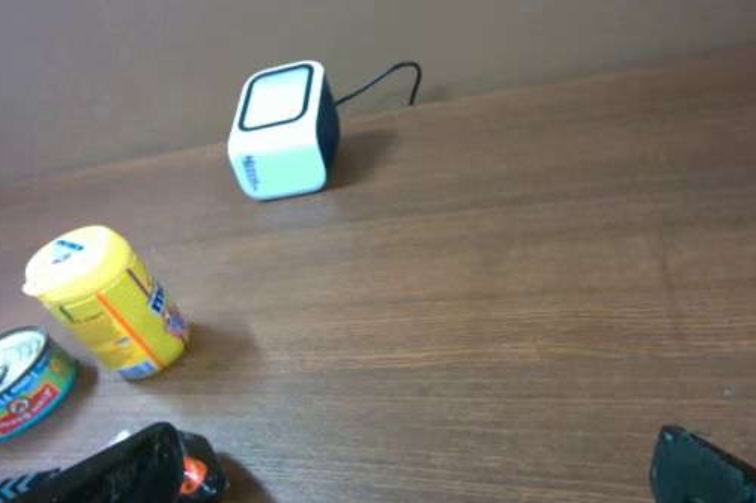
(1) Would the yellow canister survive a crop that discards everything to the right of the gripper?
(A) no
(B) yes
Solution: (B)
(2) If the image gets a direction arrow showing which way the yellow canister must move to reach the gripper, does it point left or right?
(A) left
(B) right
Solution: (B)
